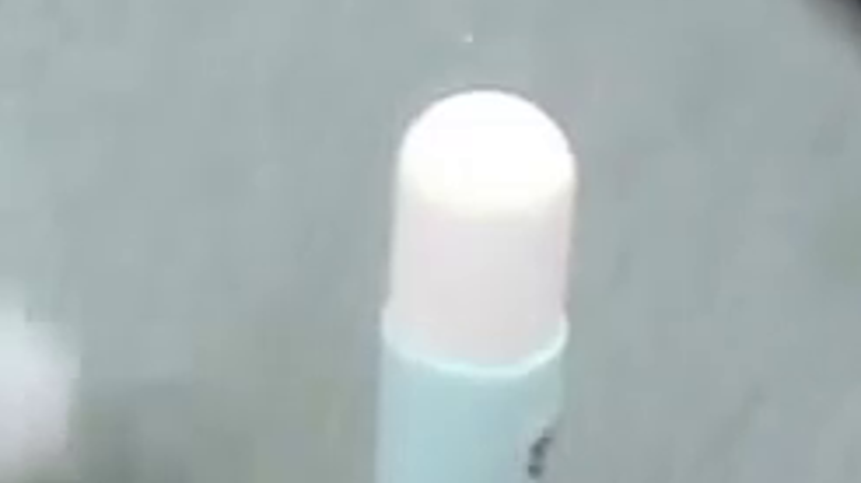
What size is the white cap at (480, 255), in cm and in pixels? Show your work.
True span ≈ 2.0 cm
Opposite edges: (473, 369), (491, 93)
Apparent span = √((491 - 473)² + (369 - 93)²) = 277 px
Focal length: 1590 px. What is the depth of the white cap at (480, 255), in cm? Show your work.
Distance from the camera = focal length · true span / apparent span = 1590 · 2.0 / 277 = 11.5 cm
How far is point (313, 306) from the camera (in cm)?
40.0
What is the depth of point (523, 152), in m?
0.113
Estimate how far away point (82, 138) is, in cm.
39.1
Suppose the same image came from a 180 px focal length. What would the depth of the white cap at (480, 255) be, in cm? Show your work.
Distance from the camera = focal length · true span / apparent span = 180 · 2.0 / 277 = 1.3 cm
